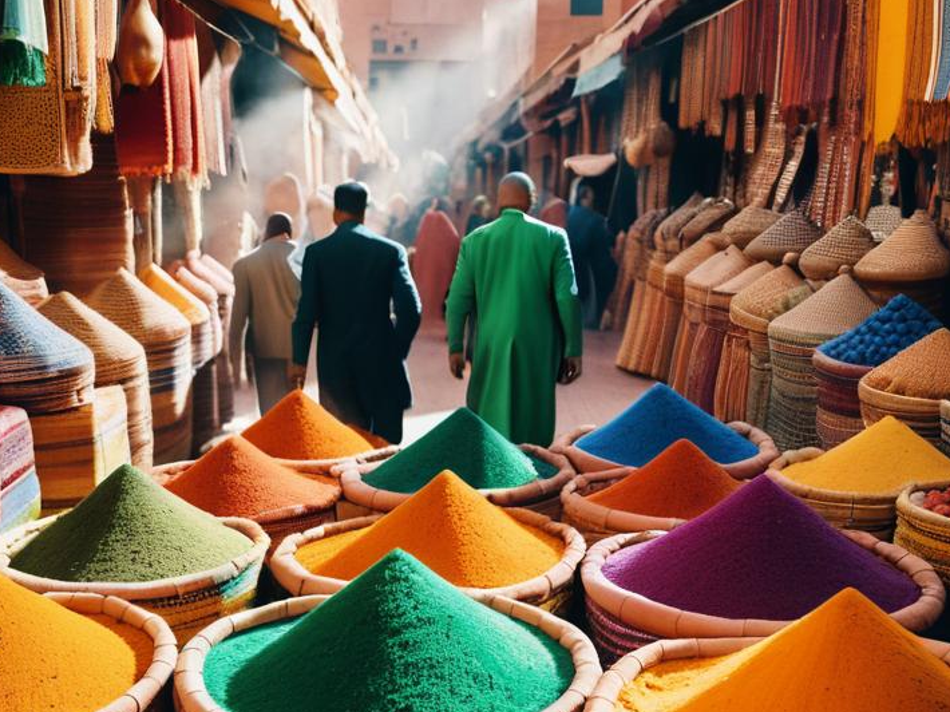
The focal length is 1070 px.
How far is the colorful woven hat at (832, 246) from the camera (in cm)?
434.0
